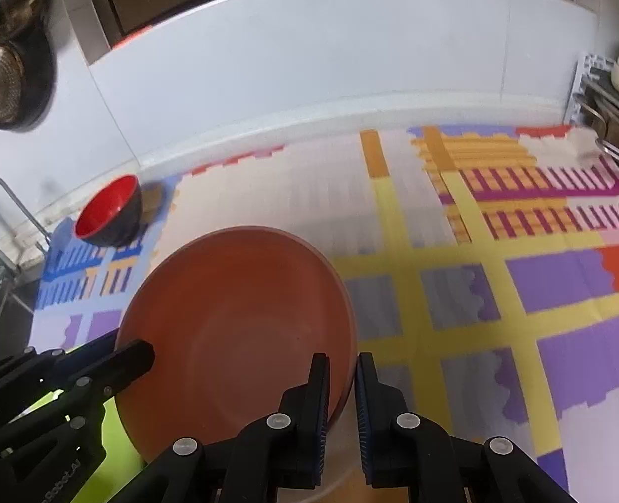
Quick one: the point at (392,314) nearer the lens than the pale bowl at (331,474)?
no
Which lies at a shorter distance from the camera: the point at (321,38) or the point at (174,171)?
the point at (321,38)
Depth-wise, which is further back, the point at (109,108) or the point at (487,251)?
the point at (109,108)
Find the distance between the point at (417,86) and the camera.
35.9 cm
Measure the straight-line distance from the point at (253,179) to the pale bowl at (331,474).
33.8 cm
